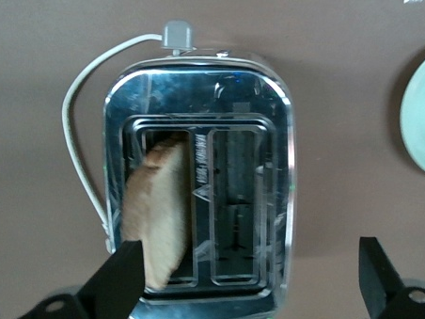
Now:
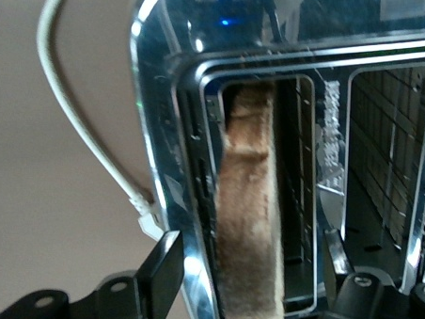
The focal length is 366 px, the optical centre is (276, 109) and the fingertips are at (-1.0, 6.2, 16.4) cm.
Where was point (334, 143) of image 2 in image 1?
[202, 168]
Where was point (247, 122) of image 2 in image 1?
[157, 152]
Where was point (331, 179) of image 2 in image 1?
[201, 190]
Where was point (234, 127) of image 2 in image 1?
[150, 154]
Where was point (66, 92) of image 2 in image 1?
[73, 140]
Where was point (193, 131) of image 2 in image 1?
[129, 155]
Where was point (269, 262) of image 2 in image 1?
[146, 215]
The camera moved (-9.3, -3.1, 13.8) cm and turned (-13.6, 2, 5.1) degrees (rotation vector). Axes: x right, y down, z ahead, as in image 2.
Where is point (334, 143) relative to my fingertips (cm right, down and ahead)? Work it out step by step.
Same point in image 1: (202, 168)
Lens distortion: small
Corrected for the turn = (202, 168) rotated by (13.6, -2, -5.1) degrees = (191, 88)
Disparity in x = 191 − 334 = -143 px
Pixels from centre = 191 − 276 = -85 px
Depth = (focal length × move right − pixels from centre × move ahead) / disparity = (366 × (-9.3) − (-85) × 13.8) / (-143) = (-3403.8 − (-1173)) / (-143) = -2230.8 / (-143) = 15.6 cm
Right of the camera = (x − centre x) × depth / focal length = (334 − 276) × 15.6 / 366 = 2.5 cm
Down from the camera = (y − centre y) × depth / focal length = (143 − 109) × 15.6 / 366 = 1.4 cm
From the fingertips = (right, down, depth) − fingertips = (2.5, 1.4, 15.6) − (-1.0, 6.2, 16.4) = (3.5, -4.8, -0.8) cm
Would the fingertips close on that exact spot? no
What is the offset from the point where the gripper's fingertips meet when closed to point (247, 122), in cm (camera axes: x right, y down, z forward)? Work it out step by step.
Same point in image 1: (157, 152)
Lens distortion: small
Corrected for the turn = (157, 152) rotated by (13.6, -2, -5.1) degrees = (144, 76)
Disparity in x = 144 − 247 = -103 px
Pixels from centre = 144 − 276 = -132 px
Depth = (focal length × move right − pixels from centre × move ahead) / disparity = (366 × (-9.3) − (-132) × 13.8) / (-103) = (-3403.8 − (-1821.6)) / (-103) = -1582.2 / (-103) = 15.4 cm
Right of the camera = (x − centre x) × depth / focal length = (247 − 276) × 15.4 / 366 = -1.2 cm
Down from the camera = (y − centre y) × depth / focal length = (122 − 109) × 15.4 / 366 = 0.5 cm
From the fingertips = (right, down, depth) − fingertips = (-1.2, 0.5, 15.4) − (-1.0, 6.2, 16.4) = (-0.2, -5.7, -1.0) cm
Would the fingertips close on that exact spot? no
